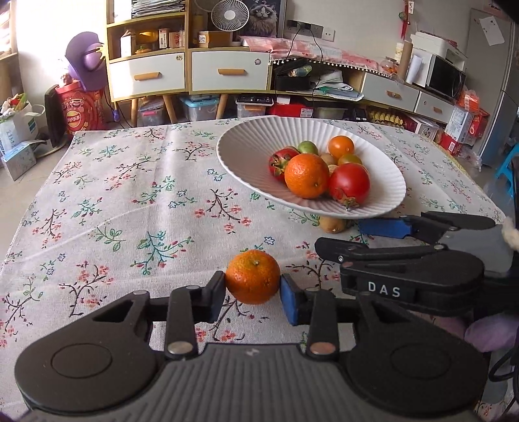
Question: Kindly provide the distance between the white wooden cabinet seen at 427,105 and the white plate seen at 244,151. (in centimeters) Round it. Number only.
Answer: 169

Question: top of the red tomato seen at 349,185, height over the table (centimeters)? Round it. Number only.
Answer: 6

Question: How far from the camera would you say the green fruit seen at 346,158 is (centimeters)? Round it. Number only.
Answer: 25

